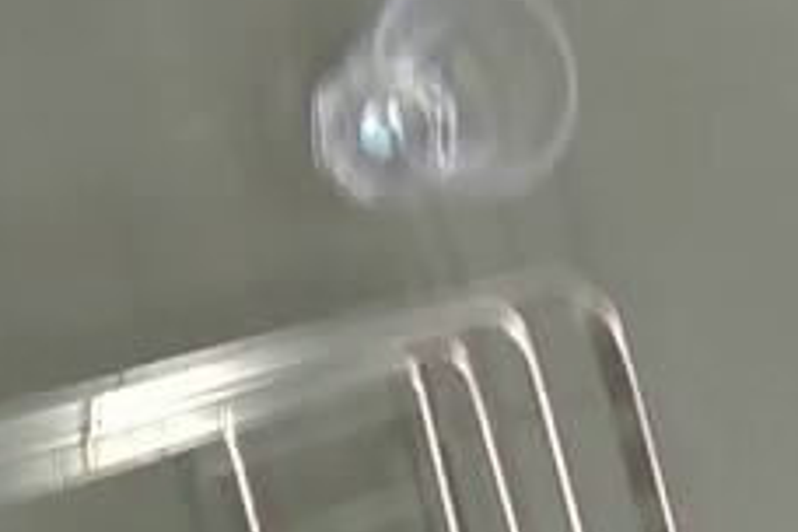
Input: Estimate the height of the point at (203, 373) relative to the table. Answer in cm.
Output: 0.0 cm
